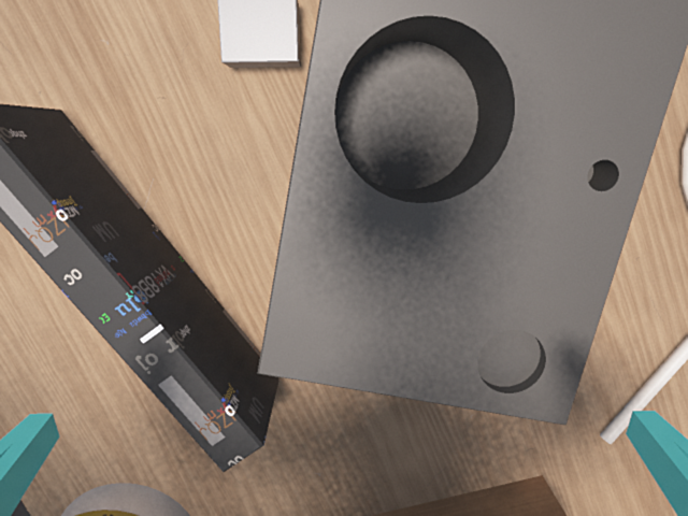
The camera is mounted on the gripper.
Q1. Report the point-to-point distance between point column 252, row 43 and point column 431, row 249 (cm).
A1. 8.2

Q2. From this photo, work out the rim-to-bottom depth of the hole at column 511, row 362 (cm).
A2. 0.4

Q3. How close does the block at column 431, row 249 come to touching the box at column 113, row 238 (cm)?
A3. 1.4

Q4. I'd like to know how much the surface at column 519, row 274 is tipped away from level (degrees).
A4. 0

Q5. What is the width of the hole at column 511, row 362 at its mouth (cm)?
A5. 1.9

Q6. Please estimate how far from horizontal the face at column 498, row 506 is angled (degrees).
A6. 90

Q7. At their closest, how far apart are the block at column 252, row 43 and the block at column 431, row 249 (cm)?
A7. 0.6

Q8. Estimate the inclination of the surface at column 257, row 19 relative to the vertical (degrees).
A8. 90

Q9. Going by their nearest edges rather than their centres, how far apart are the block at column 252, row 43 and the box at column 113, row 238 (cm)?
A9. 5.3

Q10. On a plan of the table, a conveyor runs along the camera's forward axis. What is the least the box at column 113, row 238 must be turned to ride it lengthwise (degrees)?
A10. 32

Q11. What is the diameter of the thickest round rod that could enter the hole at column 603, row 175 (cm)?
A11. 0.8

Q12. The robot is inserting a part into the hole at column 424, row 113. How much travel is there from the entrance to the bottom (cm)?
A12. 3.3

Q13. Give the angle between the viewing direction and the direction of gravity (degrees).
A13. 13

